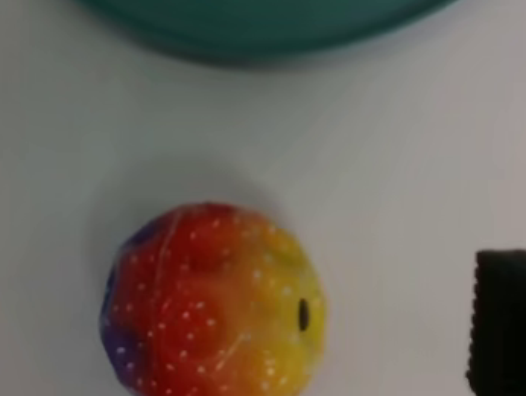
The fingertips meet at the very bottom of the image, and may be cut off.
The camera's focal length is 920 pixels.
From fingertips to the ball at (x=215, y=314), what's the distance? (Unit: millimeters) 136 mm
